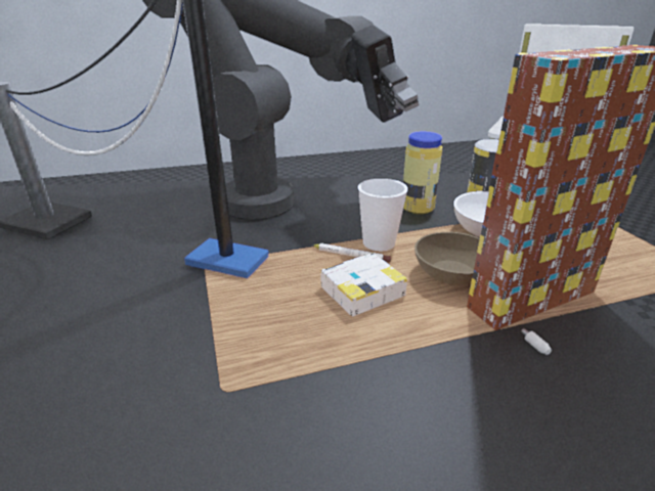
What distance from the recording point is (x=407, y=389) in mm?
462

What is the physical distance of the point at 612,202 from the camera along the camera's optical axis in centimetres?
52.6

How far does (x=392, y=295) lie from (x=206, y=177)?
7.593ft

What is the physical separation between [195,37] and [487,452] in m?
0.534

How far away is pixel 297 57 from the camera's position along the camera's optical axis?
2.749 metres

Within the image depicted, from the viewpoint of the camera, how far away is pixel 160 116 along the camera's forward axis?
8.872 feet

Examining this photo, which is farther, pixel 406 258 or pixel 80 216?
pixel 80 216

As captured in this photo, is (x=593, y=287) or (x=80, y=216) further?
(x=80, y=216)

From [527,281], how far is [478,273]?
5.6cm

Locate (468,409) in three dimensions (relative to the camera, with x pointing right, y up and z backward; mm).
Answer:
(139, -163, -440)

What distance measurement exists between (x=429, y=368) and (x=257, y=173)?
1.536ft

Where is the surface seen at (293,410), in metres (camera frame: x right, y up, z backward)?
(-0.034, -0.164, -0.439)

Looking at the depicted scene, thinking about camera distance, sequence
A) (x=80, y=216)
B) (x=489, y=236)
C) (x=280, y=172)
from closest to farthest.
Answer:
(x=489, y=236)
(x=80, y=216)
(x=280, y=172)

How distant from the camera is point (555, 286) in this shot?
555mm

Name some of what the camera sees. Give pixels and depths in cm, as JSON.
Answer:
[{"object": "box", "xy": [363, 283], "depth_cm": 57.7}, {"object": "jar", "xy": [422, 171], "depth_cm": 77.9}, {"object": "plug", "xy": [536, 342], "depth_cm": 50.9}]

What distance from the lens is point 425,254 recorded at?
2.182 ft

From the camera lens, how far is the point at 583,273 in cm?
57.2

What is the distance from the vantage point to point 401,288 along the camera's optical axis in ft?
1.942
